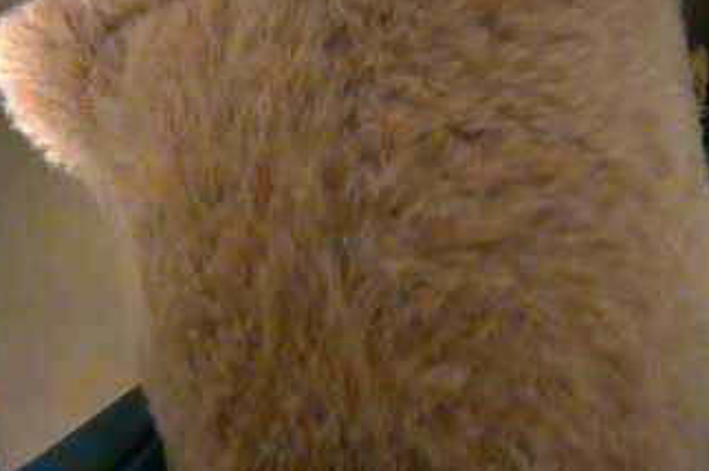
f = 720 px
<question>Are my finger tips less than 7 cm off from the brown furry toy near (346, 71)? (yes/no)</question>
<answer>Yes</answer>
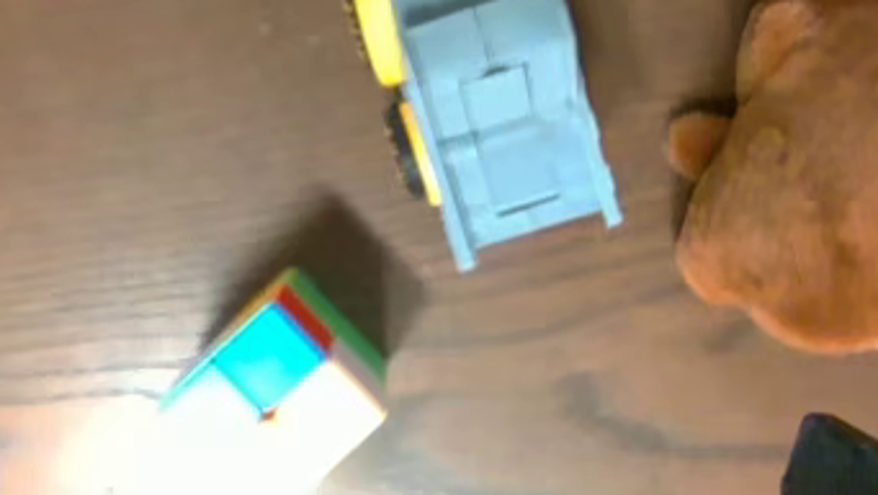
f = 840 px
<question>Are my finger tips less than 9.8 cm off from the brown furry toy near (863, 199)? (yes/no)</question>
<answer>No</answer>
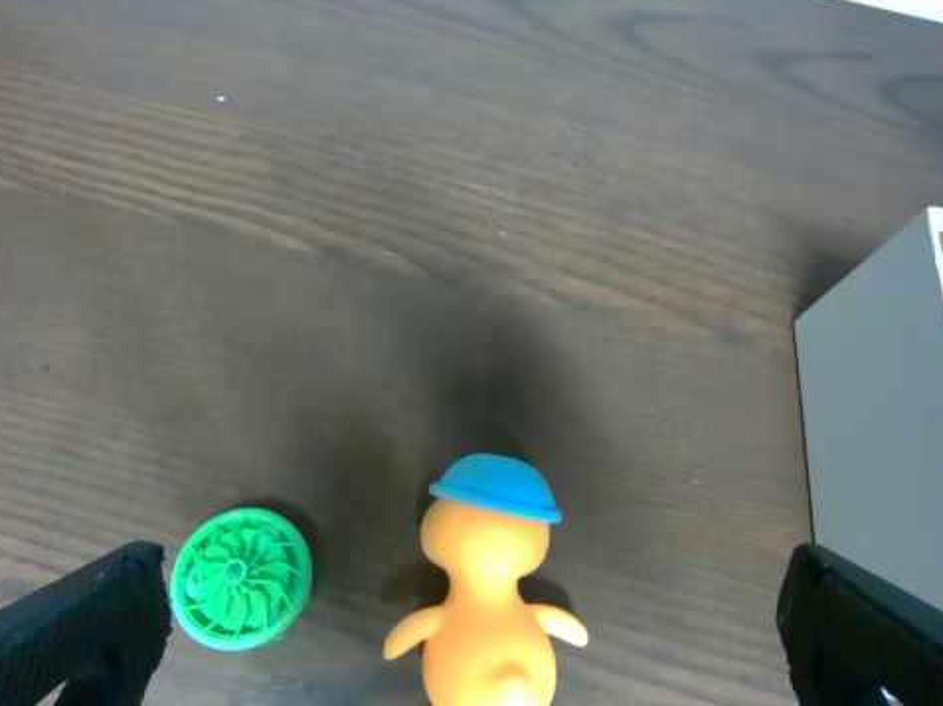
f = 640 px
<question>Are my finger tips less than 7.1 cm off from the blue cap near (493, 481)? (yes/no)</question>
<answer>No</answer>
